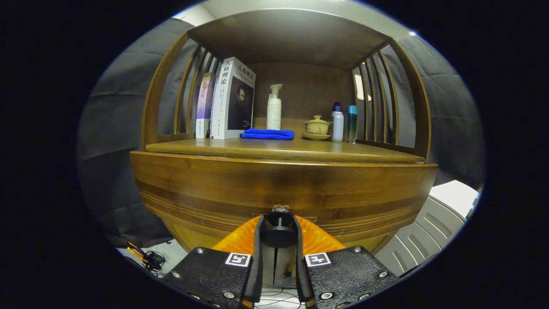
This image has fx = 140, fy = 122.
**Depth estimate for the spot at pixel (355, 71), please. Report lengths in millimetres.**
I'd estimate 380 mm.

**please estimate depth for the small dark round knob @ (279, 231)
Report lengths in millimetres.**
116 mm from the camera.

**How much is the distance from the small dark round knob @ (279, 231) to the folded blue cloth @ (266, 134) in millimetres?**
I get 294 mm.

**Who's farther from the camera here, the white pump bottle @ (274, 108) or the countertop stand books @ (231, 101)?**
Probably the white pump bottle.

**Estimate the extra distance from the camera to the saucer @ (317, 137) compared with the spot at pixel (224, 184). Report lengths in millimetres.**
220 mm.

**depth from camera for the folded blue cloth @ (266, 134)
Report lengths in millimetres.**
Close to 364 mm.

